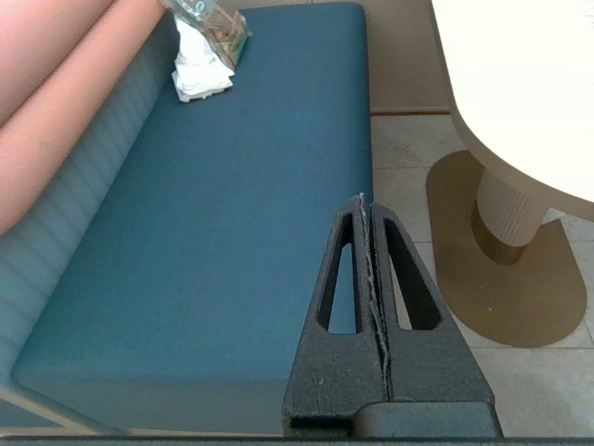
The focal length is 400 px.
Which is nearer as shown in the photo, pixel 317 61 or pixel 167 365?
pixel 167 365

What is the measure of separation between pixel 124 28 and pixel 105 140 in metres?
0.200

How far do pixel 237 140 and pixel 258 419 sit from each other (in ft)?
1.632

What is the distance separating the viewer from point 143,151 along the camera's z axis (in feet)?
2.678

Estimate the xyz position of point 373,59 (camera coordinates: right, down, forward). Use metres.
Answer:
(0.246, -0.523, 1.289)

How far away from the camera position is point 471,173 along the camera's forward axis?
3.989 ft

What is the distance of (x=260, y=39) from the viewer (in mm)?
1069

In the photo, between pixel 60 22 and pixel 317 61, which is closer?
pixel 60 22

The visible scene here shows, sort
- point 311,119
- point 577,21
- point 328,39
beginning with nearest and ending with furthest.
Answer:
1. point 577,21
2. point 311,119
3. point 328,39

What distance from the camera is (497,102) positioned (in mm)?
374

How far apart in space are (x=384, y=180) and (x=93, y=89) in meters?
0.828

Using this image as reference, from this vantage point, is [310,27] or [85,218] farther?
[310,27]

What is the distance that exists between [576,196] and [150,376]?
19.94 inches

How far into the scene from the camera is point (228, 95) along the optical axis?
35.92 inches

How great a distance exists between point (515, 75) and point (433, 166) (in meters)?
0.870

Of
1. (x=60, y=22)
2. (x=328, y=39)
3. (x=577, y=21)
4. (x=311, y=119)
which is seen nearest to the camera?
(x=577, y=21)

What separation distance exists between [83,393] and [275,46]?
0.855 m

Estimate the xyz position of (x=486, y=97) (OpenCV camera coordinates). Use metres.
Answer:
(0.184, -0.121, 0.381)

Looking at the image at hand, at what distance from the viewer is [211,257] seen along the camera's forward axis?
62.3 centimetres

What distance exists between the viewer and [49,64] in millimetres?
596

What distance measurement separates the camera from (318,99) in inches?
34.03

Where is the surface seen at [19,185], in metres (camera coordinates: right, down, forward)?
(-0.345, -0.047, 0.531)

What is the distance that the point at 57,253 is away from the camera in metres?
0.638
